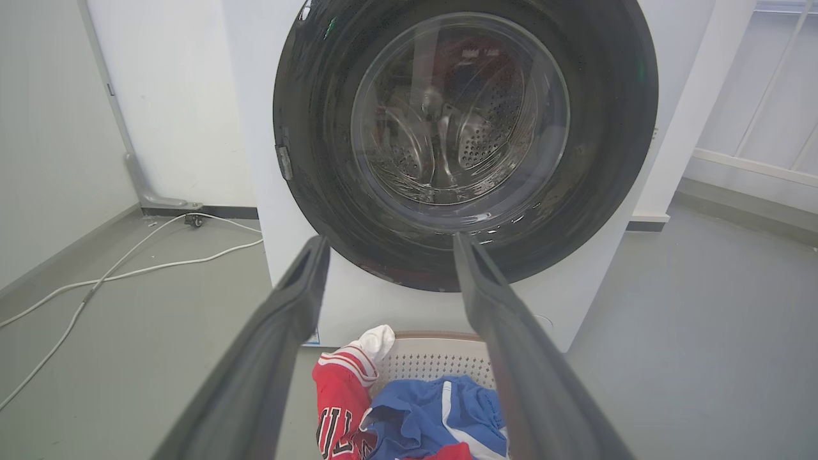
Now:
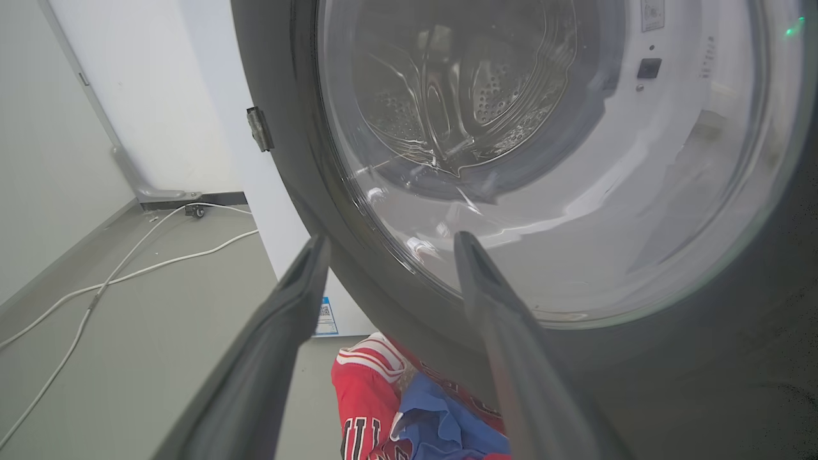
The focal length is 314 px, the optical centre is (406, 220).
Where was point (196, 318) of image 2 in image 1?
[186, 320]
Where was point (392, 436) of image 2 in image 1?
[361, 427]
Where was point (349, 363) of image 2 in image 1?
[330, 363]
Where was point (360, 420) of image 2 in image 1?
[335, 410]
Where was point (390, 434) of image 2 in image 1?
[359, 425]
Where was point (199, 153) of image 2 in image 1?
[207, 167]
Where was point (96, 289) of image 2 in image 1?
[91, 284]
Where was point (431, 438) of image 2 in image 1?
[394, 435]
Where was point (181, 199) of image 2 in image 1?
[183, 207]
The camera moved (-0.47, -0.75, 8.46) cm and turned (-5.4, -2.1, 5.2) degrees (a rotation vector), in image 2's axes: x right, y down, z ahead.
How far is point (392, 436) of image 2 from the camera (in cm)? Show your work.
Match in image 1: (361, 427)
Lens distortion: small
With the camera's turn undone = (361, 427) rotated by (5.4, 2.1, -5.2) degrees = (391, 389)
Disparity in y = 389 - 436 = -47 px
Pixels from centre = 389 - 220 = 169 px
Depth = (focal length * move down - pixels from centre * move ahead) / disparity = (314 * (-0.75) - 169 * 8.46) / (-47) = (-235.5 - 1429.74) / (-47) = -1665.24 / (-47) = 35.4 cm
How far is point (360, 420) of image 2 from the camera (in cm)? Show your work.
Match in image 1: (335, 410)
Lens distortion: small
With the camera's turn undone = (335, 410) rotated by (5.4, 2.1, -5.2) degrees = (365, 375)
Disparity in y = 375 - 420 = -45 px
Pixels from centre = 375 - 220 = 155 px
Depth = (focal length * move down - pixels from centre * move ahead) / disparity = (314 * (-0.75) - 155 * 8.46) / (-45) = (-235.5 - 1311.3) / (-45) = -1546.8 / (-45) = 34.4 cm
